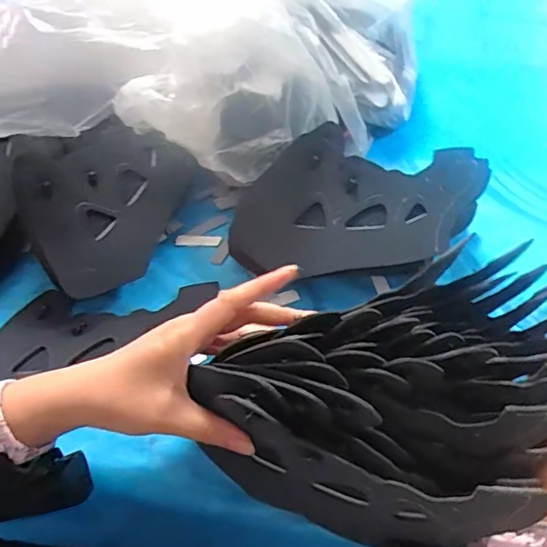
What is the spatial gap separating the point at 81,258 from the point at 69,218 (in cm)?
3.6

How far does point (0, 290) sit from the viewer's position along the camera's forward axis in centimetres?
49.8

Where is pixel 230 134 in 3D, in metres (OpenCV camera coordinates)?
(-0.036, -0.125, 0.472)

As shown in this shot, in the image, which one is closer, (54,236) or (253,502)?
(253,502)

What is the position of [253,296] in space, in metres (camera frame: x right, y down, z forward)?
(-0.011, 0.014, 0.334)

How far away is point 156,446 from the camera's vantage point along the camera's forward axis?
398 mm

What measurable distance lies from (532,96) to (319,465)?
0.566 meters

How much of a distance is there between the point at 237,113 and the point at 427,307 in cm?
23.8

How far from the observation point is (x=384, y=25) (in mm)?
589

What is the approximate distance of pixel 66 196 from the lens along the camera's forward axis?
0.466m

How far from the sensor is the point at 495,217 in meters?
0.497

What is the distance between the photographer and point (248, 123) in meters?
0.468

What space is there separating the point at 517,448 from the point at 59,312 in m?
0.376

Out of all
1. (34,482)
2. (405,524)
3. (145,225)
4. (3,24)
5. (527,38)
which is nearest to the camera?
(405,524)

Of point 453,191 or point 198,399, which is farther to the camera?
point 453,191

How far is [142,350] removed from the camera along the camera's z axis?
0.331m

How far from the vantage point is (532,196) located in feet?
1.741

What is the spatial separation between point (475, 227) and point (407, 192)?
9.2 cm

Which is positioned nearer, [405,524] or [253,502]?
[405,524]

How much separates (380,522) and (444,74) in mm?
582

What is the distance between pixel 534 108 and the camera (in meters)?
0.621

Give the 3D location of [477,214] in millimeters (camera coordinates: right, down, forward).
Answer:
(203, -58, 498)

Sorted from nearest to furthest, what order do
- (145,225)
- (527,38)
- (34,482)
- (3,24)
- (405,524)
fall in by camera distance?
(405,524) < (34,482) < (3,24) < (145,225) < (527,38)
